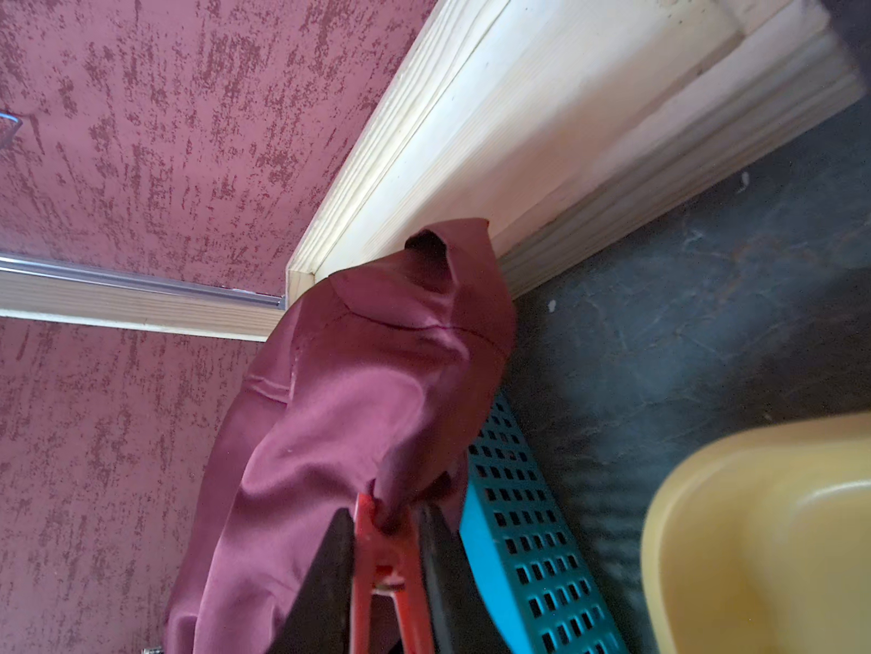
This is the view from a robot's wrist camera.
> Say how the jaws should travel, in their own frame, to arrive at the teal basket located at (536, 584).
Move the gripper 66 millimetres right, 80 millimetres down and 33 millimetres forward.
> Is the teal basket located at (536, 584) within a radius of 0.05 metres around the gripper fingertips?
No.
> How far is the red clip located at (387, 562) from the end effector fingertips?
It's 18 millimetres.
